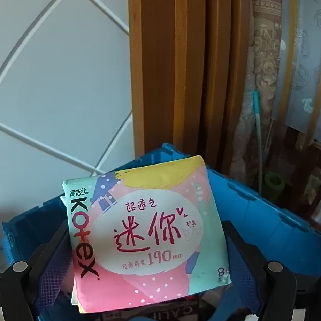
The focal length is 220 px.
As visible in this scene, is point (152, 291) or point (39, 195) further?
point (39, 195)

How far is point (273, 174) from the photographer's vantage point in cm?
123.2

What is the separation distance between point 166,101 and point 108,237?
588 mm

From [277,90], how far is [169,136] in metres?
0.839

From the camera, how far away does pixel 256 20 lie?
2.520 feet

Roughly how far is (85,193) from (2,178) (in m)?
0.575

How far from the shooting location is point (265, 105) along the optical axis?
0.970m

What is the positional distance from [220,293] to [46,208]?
41.1cm

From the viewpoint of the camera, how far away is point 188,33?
520mm

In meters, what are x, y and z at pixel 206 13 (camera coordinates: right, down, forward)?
(0.155, -0.475, 0.569)

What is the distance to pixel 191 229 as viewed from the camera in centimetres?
9.9

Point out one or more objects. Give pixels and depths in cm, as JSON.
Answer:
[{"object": "pastel Kotex pad pack", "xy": [145, 237], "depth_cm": 9.6}, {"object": "open blue crate", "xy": [291, 233], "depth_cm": 31.8}]

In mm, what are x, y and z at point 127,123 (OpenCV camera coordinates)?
(-114, -129, 722)

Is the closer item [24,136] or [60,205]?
[60,205]

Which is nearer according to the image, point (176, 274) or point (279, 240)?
point (176, 274)

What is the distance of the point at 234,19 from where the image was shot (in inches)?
24.99

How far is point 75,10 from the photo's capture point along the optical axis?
43.7 cm

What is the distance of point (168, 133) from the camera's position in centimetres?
70.9
